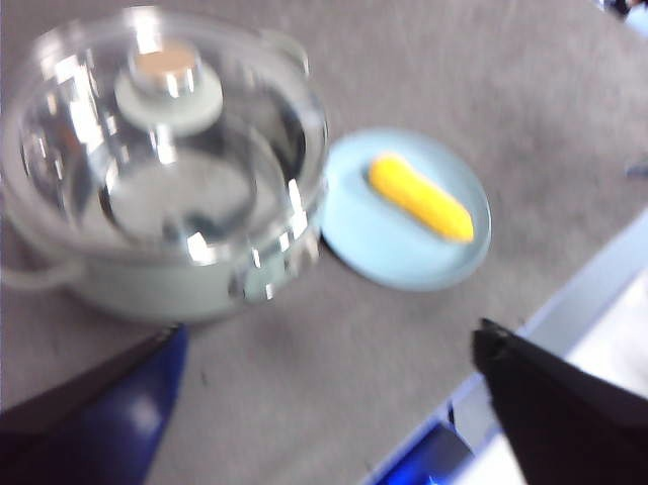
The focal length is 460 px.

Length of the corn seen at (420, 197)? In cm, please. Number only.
13.4
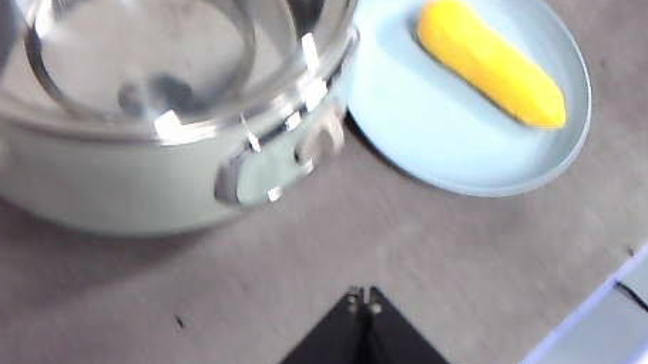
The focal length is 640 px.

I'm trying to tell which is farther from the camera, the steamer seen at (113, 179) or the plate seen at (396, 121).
plate
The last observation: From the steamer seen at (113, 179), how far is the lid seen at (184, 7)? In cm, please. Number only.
17.2
